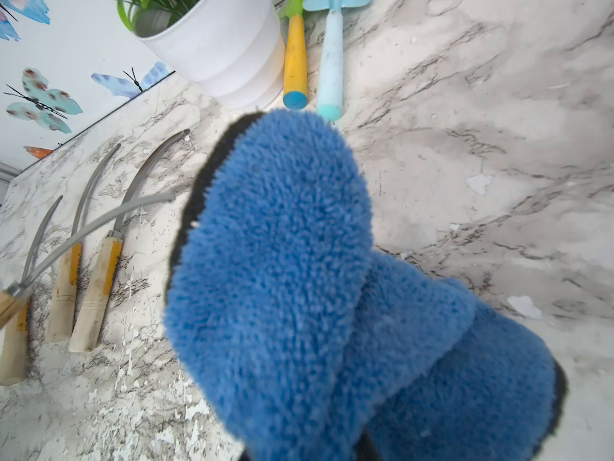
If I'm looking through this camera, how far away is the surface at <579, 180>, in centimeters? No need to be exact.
around 16 cm
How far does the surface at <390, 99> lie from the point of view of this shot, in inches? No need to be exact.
around 9 in
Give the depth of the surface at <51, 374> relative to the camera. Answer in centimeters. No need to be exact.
around 32 cm
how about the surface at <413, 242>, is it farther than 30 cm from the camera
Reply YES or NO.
NO
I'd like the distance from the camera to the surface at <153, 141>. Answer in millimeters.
around 383 mm
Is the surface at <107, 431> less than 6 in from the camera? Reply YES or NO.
NO
